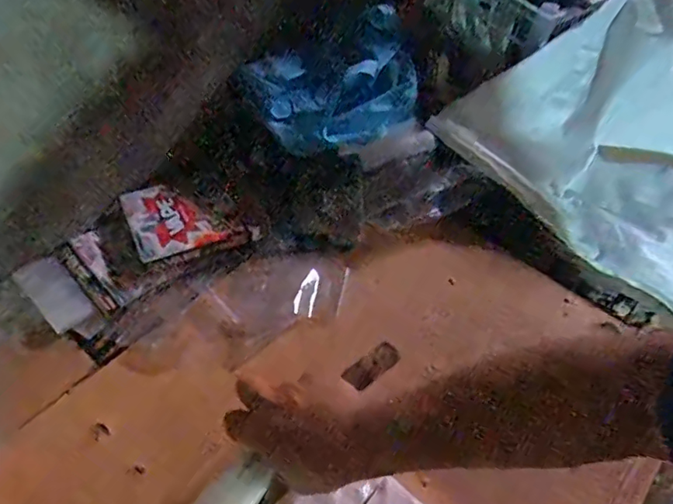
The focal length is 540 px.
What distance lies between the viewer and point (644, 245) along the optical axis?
701 mm

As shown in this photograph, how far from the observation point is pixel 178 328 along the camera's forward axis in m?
0.65

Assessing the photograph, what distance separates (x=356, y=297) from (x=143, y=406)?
272mm

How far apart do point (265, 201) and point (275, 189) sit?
0.02 meters

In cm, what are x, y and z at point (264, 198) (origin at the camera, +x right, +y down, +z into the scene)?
(-9.7, -7.2, 73.7)

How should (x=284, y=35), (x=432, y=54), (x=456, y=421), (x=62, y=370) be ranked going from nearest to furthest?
(x=456, y=421), (x=62, y=370), (x=284, y=35), (x=432, y=54)

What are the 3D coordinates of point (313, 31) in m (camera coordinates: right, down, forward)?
(-0.029, -0.283, 0.697)

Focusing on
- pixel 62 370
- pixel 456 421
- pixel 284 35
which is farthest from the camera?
pixel 284 35

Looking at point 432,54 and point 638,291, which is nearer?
point 638,291

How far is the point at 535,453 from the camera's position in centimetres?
40.5

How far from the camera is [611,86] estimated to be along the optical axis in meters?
0.78

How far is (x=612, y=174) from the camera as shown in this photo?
762 mm

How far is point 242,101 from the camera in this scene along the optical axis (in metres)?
0.74

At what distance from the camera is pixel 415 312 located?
68.7 centimetres

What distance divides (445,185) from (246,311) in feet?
1.05

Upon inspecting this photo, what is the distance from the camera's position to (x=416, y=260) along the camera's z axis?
0.71 m

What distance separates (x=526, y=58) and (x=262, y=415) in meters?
0.64

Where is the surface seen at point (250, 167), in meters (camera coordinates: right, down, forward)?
(-0.117, -0.116, 0.744)

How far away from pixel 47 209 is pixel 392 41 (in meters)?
0.49

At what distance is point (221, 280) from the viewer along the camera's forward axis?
26.70 inches

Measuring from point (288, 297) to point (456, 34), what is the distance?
48.9cm

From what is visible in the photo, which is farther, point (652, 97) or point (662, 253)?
point (652, 97)
